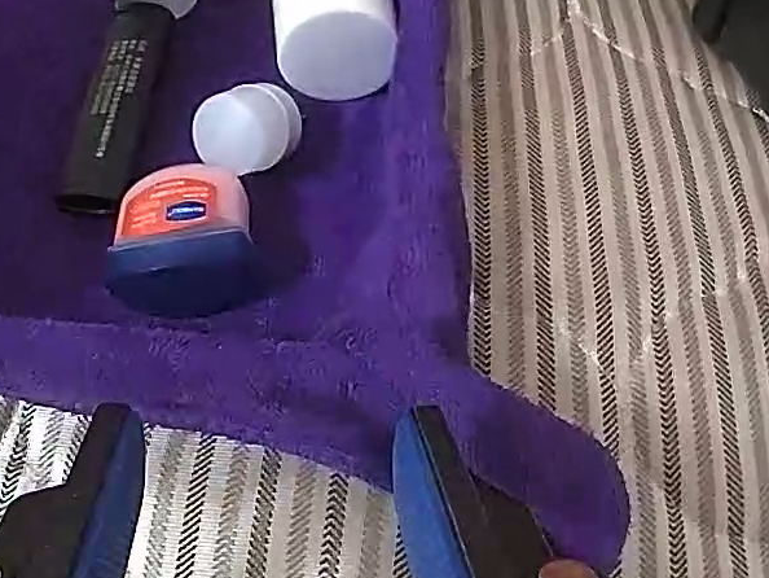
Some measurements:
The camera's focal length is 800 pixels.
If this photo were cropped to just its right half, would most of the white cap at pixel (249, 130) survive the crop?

No.

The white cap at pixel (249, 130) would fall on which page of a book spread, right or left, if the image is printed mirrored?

Right.

